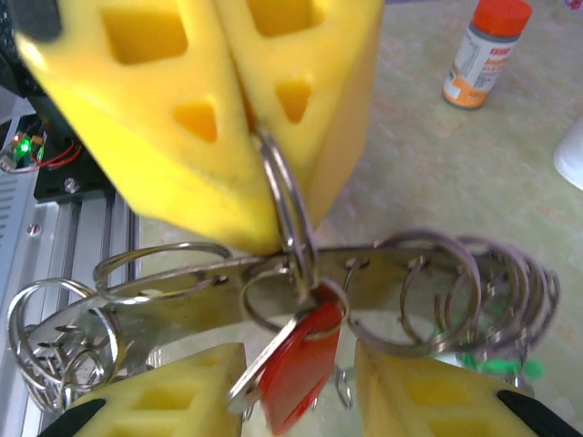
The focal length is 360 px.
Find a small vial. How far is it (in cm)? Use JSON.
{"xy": [498, 22], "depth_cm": 34.5}
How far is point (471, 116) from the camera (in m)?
0.419
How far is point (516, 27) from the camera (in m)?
0.346
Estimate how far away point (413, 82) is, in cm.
45.7
